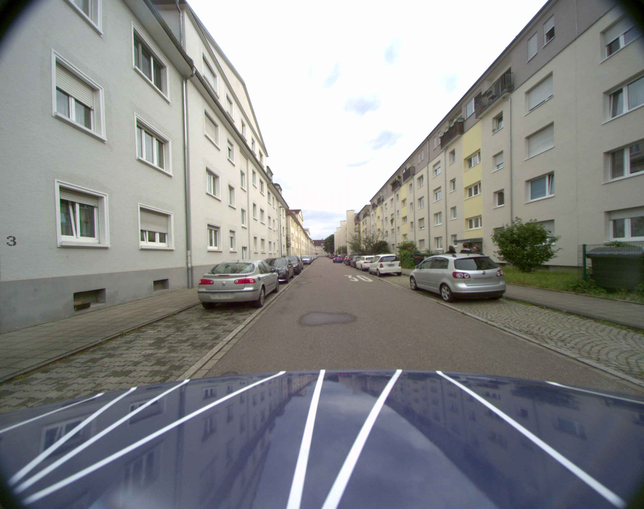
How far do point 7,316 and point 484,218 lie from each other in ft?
78.2

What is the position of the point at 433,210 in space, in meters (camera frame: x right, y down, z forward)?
(12.77, -5.40, 26.20)

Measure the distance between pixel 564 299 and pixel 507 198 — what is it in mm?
11423

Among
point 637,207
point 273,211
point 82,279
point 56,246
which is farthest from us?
point 273,211

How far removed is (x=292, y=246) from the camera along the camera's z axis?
4827 centimetres

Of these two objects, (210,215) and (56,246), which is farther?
(210,215)

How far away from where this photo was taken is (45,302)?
508 centimetres

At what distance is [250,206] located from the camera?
19.4 meters

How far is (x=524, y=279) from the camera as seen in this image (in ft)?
31.4

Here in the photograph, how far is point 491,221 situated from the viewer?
1733cm

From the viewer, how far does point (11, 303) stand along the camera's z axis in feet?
14.8

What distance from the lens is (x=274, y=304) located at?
7.92 m

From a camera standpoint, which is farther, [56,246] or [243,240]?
[243,240]

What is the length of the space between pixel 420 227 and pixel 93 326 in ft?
103

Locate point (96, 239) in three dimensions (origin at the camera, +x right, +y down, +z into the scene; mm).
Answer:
(-6519, -486, 6487)

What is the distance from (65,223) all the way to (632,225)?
2056 cm

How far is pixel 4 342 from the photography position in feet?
14.4

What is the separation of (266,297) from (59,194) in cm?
583

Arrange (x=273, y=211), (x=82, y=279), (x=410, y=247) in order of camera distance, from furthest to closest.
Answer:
(x=273, y=211)
(x=410, y=247)
(x=82, y=279)

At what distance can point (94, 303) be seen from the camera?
20.9ft

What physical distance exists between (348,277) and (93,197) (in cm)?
1377

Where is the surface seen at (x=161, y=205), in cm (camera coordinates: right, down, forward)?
(-641, -203, 895)

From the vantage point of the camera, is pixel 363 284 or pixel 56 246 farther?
pixel 363 284
